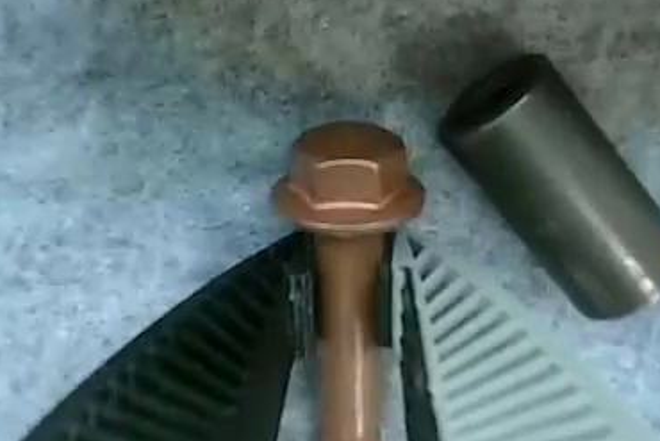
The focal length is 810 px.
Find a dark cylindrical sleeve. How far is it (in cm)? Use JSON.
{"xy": [564, 186], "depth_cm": 10.0}
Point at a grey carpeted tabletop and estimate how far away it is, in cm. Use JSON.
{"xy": [8, 150], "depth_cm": 10.9}
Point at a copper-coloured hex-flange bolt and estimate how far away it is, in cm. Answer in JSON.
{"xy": [346, 190], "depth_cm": 10.0}
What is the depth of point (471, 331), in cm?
9.6
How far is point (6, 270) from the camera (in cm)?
11.4
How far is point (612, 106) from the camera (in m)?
0.106
